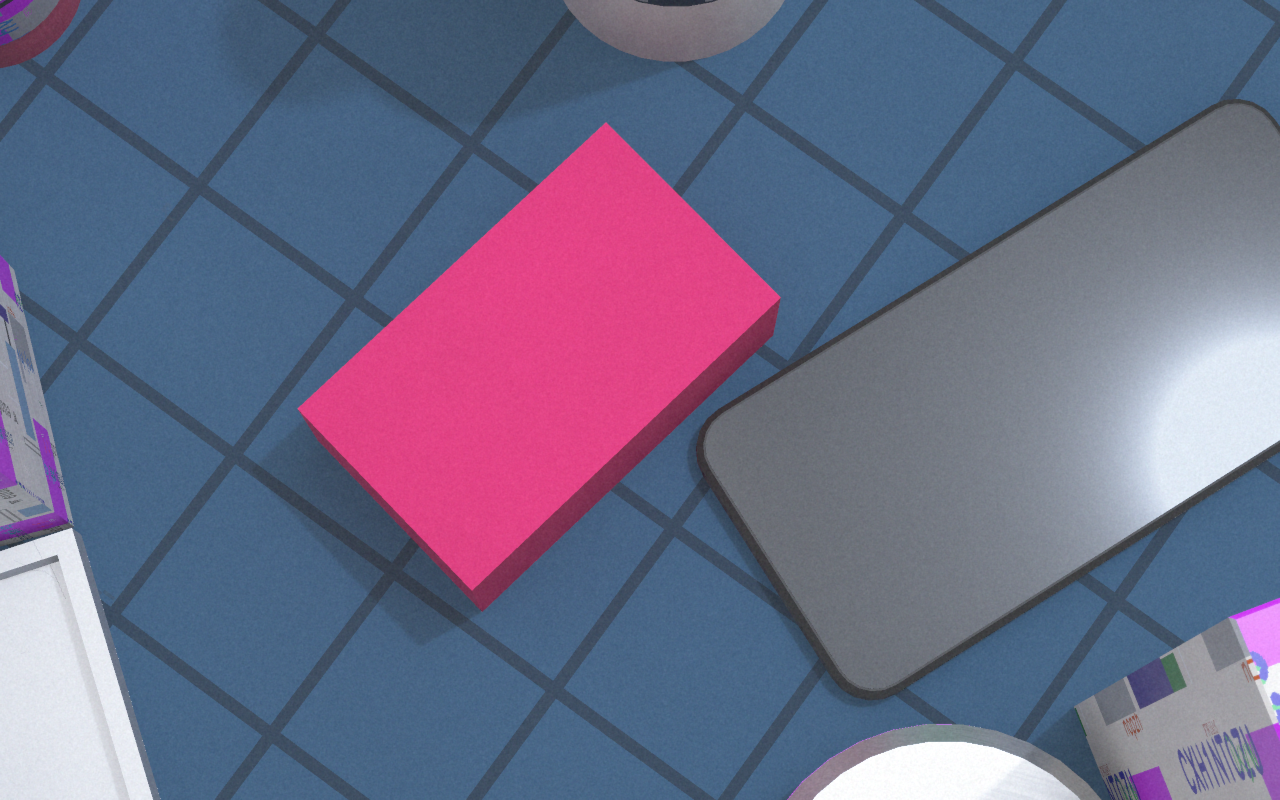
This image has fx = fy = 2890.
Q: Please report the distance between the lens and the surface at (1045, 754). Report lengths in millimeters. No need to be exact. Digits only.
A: 610
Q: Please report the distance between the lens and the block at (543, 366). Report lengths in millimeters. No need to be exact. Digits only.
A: 618
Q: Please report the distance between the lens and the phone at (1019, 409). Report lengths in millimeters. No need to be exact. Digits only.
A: 647
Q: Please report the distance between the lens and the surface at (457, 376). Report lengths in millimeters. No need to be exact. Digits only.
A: 618
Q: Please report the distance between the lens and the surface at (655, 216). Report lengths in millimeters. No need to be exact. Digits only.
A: 624
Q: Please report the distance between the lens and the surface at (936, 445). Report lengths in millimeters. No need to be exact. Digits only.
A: 646
